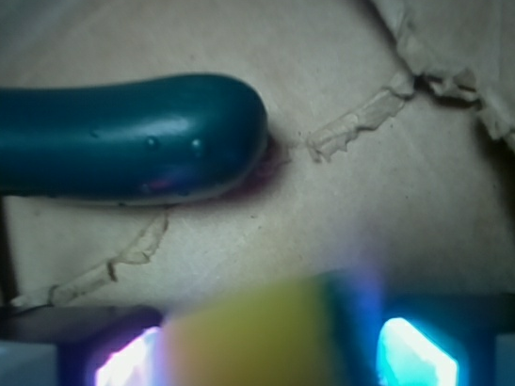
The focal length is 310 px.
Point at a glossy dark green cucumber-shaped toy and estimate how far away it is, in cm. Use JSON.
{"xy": [118, 132], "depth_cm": 4.7}
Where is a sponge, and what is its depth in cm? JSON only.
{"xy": [258, 363], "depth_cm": 6.2}
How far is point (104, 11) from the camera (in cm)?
7.7
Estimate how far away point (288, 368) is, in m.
0.062
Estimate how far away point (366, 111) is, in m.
0.063
